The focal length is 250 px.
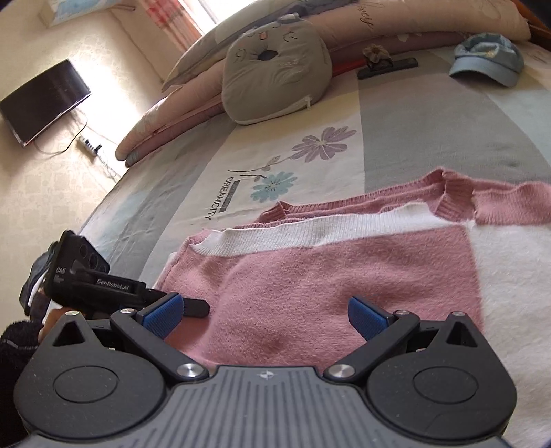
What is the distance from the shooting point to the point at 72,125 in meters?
1.384

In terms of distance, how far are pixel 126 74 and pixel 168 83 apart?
1518mm

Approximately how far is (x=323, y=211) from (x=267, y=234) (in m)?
0.065

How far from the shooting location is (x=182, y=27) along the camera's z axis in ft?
5.875

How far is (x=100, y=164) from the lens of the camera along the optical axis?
161.7cm

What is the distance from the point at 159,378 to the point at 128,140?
1.383 m

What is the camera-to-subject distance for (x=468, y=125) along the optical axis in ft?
0.791

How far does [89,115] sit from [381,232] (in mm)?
2203

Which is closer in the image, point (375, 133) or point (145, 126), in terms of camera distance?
point (375, 133)

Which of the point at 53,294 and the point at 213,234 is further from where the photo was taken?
the point at 213,234

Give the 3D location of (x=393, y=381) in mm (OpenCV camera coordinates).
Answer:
(31, 35, 49)

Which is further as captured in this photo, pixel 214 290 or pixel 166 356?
pixel 214 290

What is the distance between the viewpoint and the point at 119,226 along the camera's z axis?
0.643 meters

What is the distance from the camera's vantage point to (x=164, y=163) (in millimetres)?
832

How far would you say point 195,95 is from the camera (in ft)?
2.792

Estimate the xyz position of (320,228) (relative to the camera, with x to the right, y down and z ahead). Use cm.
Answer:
(5.0, -0.8, 23.6)

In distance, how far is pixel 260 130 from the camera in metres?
0.558
